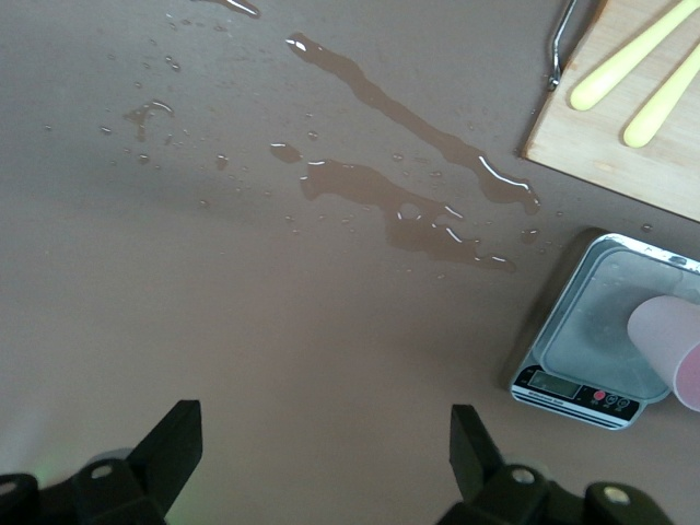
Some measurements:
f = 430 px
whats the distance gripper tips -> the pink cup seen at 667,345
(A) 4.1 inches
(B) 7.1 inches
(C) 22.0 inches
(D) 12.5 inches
(D)
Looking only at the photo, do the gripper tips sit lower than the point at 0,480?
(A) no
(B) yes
(A)
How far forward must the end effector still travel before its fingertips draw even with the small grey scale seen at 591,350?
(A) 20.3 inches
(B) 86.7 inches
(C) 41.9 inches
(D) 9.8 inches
(D)
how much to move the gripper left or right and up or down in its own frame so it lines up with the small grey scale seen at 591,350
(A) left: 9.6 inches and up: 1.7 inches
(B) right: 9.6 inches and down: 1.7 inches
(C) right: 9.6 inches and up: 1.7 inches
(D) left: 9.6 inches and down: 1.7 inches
(B)
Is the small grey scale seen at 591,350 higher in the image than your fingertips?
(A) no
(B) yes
(B)
